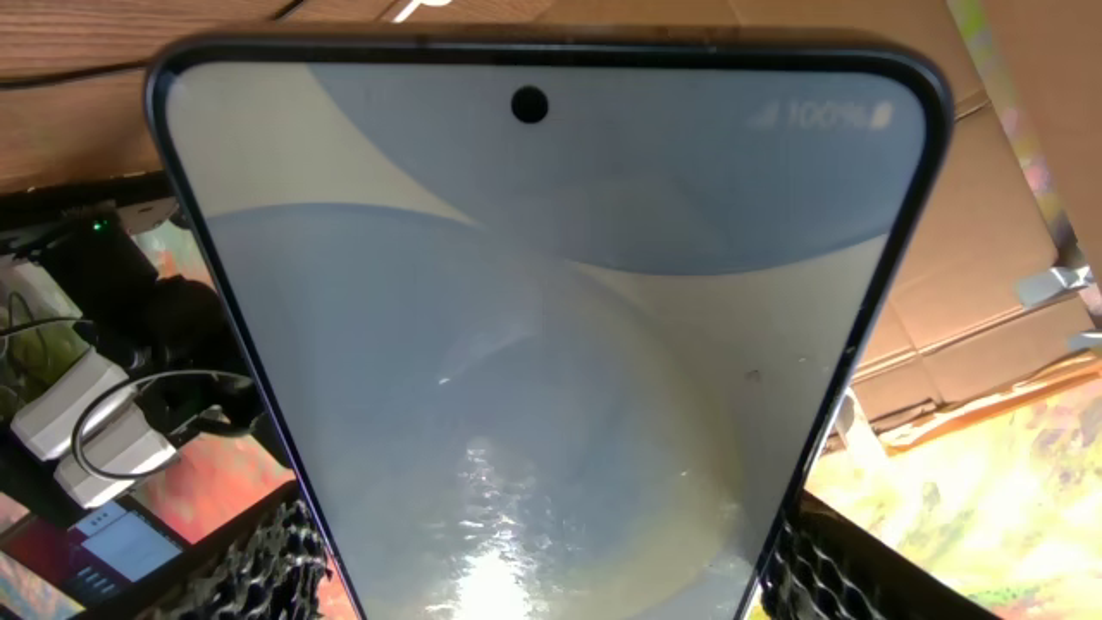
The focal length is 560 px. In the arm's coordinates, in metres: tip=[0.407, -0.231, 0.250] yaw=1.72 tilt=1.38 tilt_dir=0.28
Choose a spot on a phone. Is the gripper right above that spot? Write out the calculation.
Phone: pixel (553, 233)
Where the gripper would land: (547, 509)
Error right in the picture ≈ 0.027 m
Error up in the picture ≈ 0.019 m
Picture right, in the arm's axes = (cos(yaw), sin(yaw)) = (cos(1.72), sin(1.72)) = (-0.149, 0.989)
Picture up, in the arm's axes = (-sin(yaw), cos(yaw)) = (-0.989, -0.149)
Move = error right × picture right + error up × picture up = 0.027 × (-0.149, 0.989) + 0.019 × (-0.989, -0.149) = (-0.023, 0.024) m
Goal = tip + move = (0.407, -0.231) + (-0.023, 0.024) = (0.384, -0.207) m
Length of the move = √((-0.023)² + 0.024²) = 0.033 m
Lined up (within 0.02 m)? 0.033 ≥ 0.02, so no
